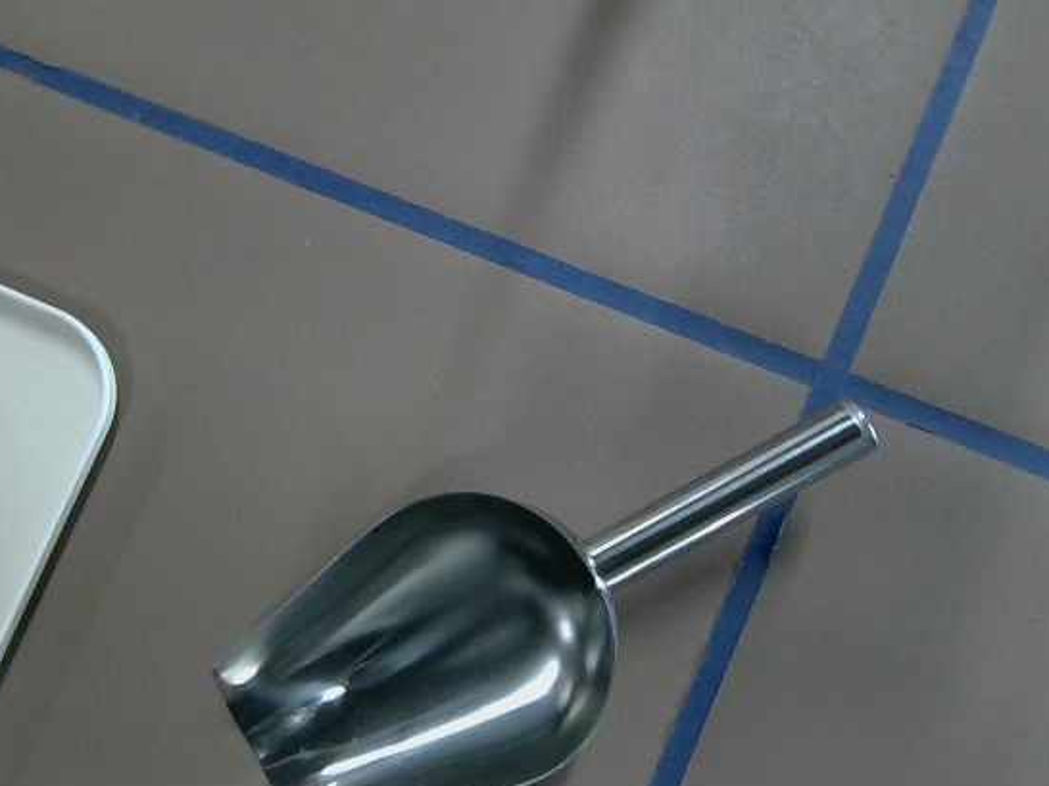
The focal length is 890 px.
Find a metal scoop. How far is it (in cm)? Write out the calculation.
Pixel: (431, 677)
Endpoints: (255, 752), (875, 442)
Apparent size = √((875 − 255)² + (752 − 442)²) = 693 px
Real size ≈ 23.9 cm
Distance = focal length × real size / apparent size = 890 × 23.9 / 693 = 30.7 cm
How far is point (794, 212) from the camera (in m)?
0.331
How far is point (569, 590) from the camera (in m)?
0.299
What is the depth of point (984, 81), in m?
0.331
